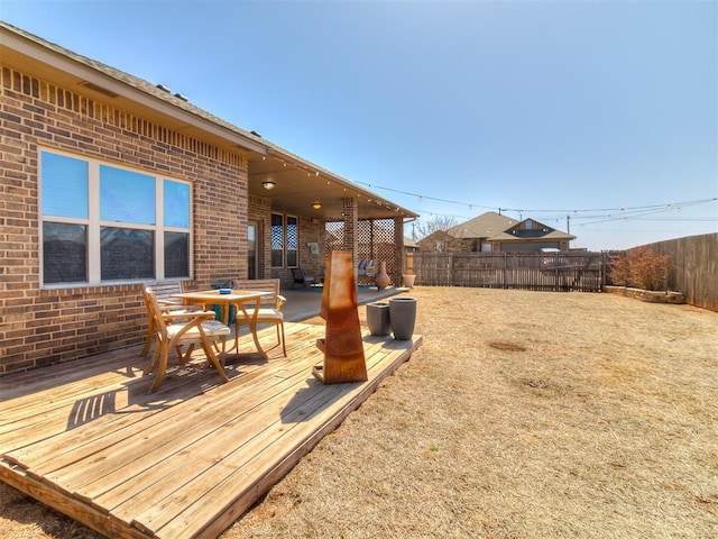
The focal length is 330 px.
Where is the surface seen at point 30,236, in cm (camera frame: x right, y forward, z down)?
(-330, 337, -33)

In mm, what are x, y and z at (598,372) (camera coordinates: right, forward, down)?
(2849, 3980, 1221)

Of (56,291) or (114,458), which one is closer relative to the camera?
(114,458)

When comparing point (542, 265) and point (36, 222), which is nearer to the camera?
point (36, 222)

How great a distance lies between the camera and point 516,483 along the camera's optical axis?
6.29ft

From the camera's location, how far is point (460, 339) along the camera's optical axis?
548 centimetres

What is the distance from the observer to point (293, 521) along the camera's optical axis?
1598 millimetres

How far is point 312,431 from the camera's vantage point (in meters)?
2.21

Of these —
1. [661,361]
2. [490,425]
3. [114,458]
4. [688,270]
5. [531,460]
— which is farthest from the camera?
[688,270]

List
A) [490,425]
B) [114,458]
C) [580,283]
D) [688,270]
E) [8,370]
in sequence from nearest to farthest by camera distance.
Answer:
[114,458] < [490,425] < [8,370] < [688,270] < [580,283]

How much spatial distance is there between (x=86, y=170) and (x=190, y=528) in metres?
4.12

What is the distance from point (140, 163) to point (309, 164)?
3341mm

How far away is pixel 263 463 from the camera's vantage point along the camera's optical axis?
5.96ft

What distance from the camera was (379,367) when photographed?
358cm

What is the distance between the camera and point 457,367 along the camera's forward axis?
4078 mm

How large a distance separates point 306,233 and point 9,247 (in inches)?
406

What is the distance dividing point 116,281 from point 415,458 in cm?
410

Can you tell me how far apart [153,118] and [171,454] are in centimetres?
421

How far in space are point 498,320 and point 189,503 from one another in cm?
686

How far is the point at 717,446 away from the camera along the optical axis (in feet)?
7.84

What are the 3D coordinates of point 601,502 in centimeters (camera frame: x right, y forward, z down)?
(129, 178, 124)

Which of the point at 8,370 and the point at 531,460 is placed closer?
the point at 531,460

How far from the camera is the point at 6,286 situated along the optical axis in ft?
10.5
